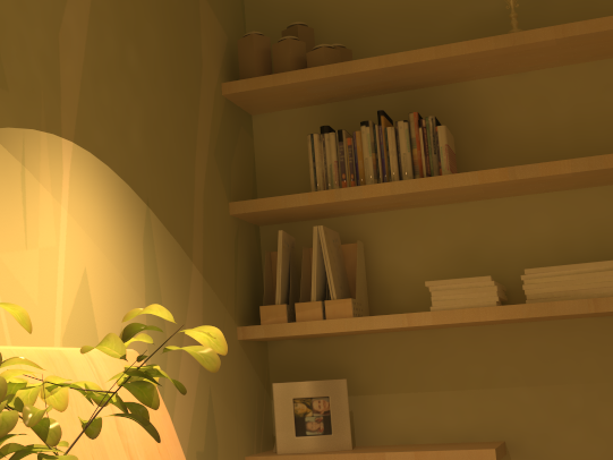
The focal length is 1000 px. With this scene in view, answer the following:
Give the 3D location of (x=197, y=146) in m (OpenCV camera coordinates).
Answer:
(-0.33, -0.25, 3.01)

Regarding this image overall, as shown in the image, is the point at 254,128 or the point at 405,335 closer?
the point at 405,335

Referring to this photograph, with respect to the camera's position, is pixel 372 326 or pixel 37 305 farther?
pixel 372 326

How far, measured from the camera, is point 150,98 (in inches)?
106

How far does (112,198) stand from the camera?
2412 millimetres

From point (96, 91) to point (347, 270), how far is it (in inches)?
49.1

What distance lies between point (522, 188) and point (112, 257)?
138 centimetres

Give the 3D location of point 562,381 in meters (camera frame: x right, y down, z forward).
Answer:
(0.78, 0.46, 3.18)

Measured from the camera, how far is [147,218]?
2602 mm

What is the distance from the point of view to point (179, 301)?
275 centimetres

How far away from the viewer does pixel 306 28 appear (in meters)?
3.43

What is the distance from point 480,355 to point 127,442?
1.53 metres

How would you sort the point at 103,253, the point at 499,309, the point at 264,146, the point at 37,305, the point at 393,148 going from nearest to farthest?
the point at 37,305, the point at 103,253, the point at 499,309, the point at 393,148, the point at 264,146

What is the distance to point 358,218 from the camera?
342 cm

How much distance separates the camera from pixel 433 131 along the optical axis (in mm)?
3146

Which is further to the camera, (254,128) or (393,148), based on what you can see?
(254,128)

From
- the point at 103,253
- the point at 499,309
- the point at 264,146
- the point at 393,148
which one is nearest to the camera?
the point at 103,253

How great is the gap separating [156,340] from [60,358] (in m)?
0.63

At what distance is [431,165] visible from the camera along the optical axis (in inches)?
124

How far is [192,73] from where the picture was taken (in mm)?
3035

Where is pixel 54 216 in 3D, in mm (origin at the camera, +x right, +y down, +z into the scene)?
(-543, -28, 2131)

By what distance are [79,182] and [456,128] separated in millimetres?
1511

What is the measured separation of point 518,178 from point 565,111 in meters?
0.42
